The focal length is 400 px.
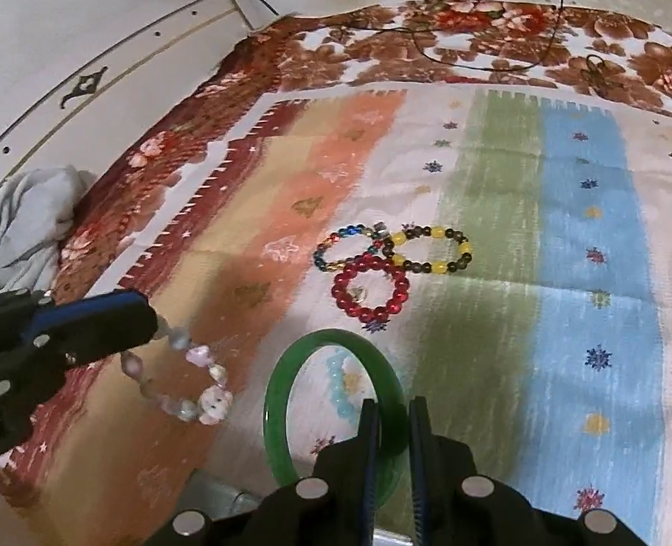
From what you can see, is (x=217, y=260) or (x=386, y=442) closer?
(x=386, y=442)

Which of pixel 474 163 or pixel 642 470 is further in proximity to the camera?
pixel 474 163

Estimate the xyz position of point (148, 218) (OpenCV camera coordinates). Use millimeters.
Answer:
(-294, -90, 567)

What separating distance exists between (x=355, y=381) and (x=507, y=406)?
120mm

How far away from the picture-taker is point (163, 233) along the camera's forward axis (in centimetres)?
52.8

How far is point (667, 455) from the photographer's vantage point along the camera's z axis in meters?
0.19

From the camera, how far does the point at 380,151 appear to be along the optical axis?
0.52 m

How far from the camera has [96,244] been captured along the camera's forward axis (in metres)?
0.55

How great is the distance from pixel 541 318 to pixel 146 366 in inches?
14.91

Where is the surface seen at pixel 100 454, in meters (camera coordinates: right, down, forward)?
(-0.238, 0.164, 0.307)

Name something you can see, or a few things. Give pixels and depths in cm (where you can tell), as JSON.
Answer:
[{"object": "green bangle", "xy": [326, 403]}, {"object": "striped cloth", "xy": [590, 300], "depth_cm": 29.2}, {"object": "grey rag", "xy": [19, 222]}, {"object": "flowered bedspread", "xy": [525, 35], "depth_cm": 68.9}]

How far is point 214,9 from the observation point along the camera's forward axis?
0.97m

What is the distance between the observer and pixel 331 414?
0.954 ft

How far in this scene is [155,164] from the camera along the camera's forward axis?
26.93 inches

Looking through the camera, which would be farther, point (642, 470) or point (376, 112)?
point (376, 112)

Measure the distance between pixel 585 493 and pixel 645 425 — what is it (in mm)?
73

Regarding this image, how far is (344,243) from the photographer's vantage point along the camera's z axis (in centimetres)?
41.5

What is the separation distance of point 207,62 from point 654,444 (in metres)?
1.22
